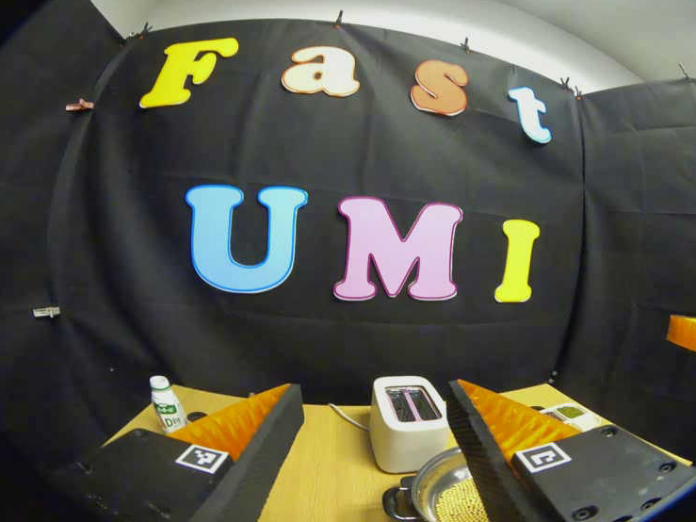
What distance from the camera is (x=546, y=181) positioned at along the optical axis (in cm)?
88.2

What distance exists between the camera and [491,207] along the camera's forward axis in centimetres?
85.6

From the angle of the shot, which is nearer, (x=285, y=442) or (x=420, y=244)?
(x=285, y=442)

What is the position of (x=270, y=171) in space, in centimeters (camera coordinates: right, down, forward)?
(-21.7, -27.8, 77.9)

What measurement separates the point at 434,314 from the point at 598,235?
746 millimetres

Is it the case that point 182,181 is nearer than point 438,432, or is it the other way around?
point 438,432

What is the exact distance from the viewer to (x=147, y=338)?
2.387 ft

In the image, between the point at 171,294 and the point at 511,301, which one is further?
the point at 511,301

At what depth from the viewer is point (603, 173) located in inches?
31.98

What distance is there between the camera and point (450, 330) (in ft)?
2.776

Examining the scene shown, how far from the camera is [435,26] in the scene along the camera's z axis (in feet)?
2.763

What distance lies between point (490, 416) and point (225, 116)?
96.5 cm

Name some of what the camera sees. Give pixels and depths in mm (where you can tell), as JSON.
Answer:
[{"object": "pot", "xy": [452, 499]}, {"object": "wooden table", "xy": [329, 488]}, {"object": "white toaster", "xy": [407, 423], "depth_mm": 419}, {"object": "small bottle", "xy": [169, 405], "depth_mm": 432}]

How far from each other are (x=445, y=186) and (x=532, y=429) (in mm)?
859

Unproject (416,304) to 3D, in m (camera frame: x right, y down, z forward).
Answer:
(0.195, 0.144, 0.839)

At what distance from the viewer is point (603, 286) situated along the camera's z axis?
80.4cm

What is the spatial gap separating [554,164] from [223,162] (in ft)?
3.727

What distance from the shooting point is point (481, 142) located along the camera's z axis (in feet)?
2.811
